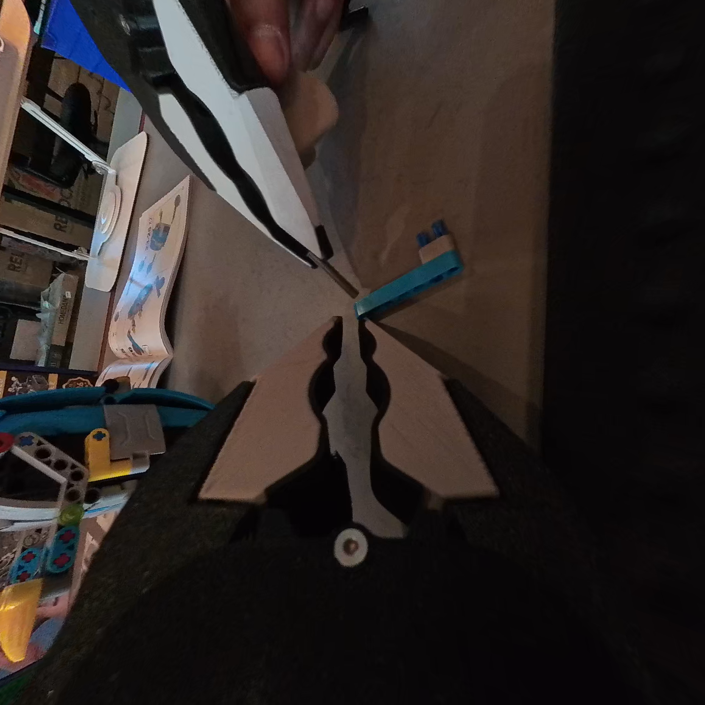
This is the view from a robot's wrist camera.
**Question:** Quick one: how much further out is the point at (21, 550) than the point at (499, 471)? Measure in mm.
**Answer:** 88 mm.

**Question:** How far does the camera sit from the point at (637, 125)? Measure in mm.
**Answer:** 84 mm.

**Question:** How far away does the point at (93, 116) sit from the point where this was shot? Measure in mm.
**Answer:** 1944 mm.

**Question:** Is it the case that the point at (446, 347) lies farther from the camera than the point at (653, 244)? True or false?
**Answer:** True.

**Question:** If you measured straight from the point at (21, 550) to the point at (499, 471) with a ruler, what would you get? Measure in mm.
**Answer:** 231 mm.

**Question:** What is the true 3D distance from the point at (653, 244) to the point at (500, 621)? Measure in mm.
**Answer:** 95 mm.

